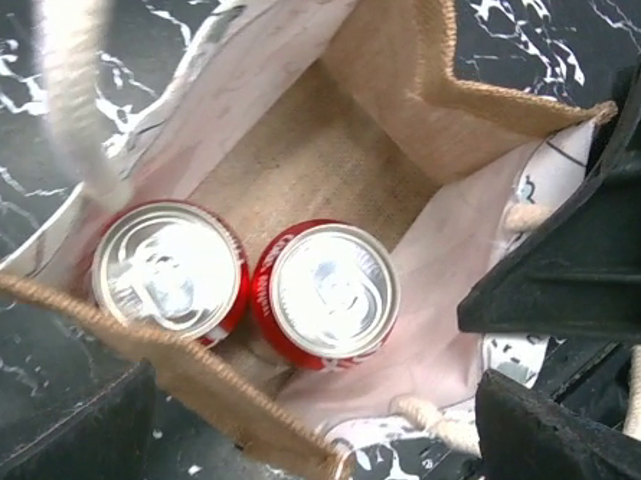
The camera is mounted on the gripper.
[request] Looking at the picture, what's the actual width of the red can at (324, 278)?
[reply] 60 mm
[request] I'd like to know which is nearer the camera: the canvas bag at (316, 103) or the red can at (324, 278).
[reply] The red can
